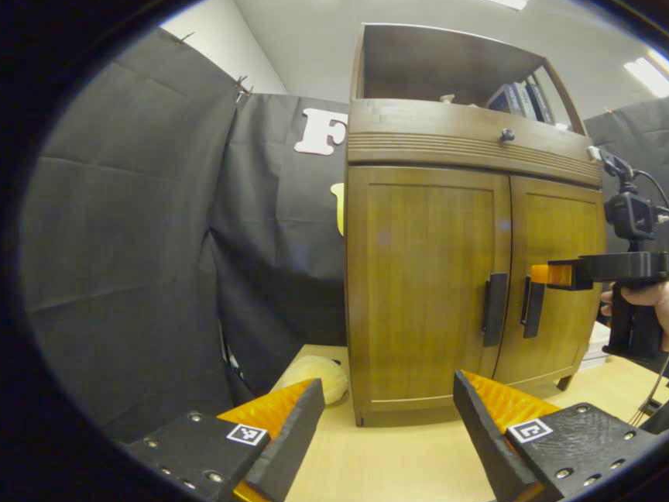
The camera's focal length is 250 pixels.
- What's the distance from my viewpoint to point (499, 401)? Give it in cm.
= 7.3
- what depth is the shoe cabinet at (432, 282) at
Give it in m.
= 0.282
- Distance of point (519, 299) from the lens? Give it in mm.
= 260
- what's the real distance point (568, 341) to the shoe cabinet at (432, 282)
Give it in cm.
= 29.4
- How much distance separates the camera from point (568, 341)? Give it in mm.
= 246
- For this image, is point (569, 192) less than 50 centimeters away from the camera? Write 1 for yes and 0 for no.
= 1
